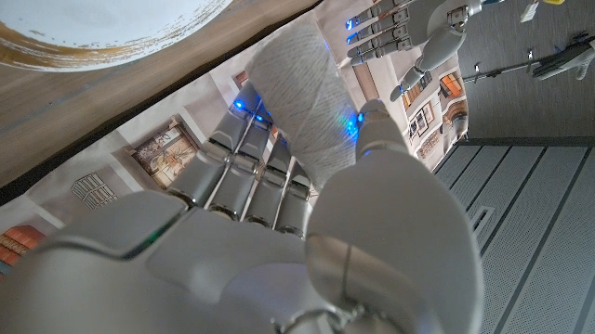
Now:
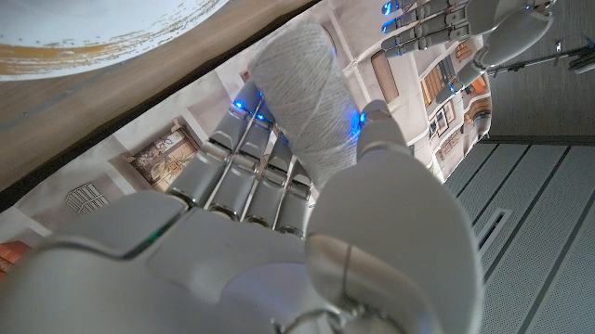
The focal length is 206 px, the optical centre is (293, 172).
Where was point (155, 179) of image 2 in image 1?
[154, 170]
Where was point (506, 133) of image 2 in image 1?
[488, 135]
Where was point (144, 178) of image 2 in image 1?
[144, 170]
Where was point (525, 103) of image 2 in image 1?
[504, 107]
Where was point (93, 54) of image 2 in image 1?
[111, 54]
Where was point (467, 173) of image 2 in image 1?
[453, 174]
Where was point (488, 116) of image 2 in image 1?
[465, 117]
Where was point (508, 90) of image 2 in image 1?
[487, 95]
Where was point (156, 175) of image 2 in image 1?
[155, 167]
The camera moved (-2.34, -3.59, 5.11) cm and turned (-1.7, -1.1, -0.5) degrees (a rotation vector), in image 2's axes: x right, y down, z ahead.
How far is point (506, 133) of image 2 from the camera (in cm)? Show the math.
Same point in image 1: (488, 135)
Lens distortion: small
Corrected for the turn = (488, 135) rotated by (1.7, 1.1, 0.5) degrees = (497, 130)
Disparity in x = 497 - 506 = -9 px, too small to triangulate
Estimated depth: about 177.2 cm
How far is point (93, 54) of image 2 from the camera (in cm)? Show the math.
Same point in image 1: (111, 54)
Lens distortion: small, but non-square pixels can throw off triangulation
Estimated depth: about 18.4 cm
